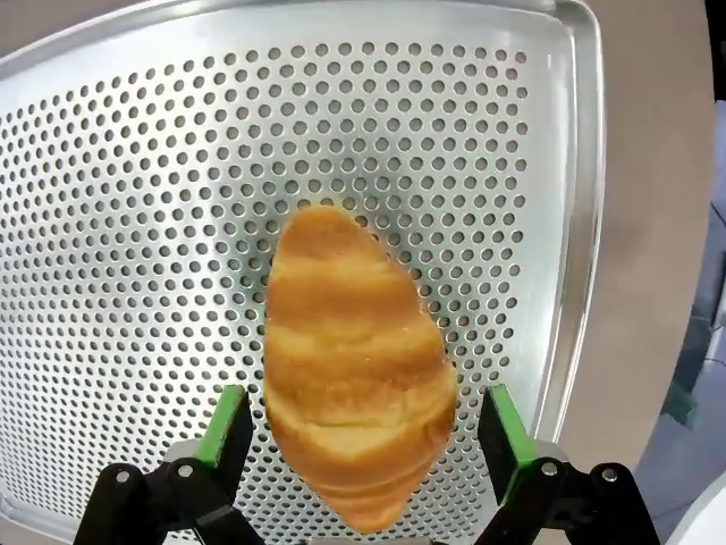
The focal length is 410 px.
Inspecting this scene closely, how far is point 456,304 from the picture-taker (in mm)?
161

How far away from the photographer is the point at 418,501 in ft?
0.64

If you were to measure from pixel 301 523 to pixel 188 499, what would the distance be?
147 mm

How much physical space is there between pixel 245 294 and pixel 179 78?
87 millimetres

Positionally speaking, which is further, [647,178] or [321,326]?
[647,178]

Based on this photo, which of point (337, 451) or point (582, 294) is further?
point (582, 294)

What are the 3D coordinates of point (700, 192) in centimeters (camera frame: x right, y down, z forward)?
(16.4, -4.3, 14.7)

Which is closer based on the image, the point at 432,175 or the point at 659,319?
the point at 432,175

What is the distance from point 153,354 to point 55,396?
80mm

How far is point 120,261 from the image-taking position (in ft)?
0.49

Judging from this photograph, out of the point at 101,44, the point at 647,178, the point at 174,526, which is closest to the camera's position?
the point at 174,526

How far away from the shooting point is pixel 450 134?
5.44 inches

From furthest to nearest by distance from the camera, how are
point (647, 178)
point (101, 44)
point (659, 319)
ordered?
1. point (659, 319)
2. point (647, 178)
3. point (101, 44)

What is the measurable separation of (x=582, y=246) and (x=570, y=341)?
0.139ft

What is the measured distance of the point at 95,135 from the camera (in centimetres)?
13.3

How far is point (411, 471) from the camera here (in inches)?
5.14

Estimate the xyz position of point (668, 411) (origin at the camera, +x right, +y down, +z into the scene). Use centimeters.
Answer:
(64.8, 27.9, 66.6)

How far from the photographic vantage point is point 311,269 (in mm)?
121

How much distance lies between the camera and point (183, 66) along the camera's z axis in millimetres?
126

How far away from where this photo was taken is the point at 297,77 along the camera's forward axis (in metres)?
0.13

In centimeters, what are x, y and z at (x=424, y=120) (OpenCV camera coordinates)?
(2.2, -5.6, 13.6)

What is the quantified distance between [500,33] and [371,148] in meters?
0.07
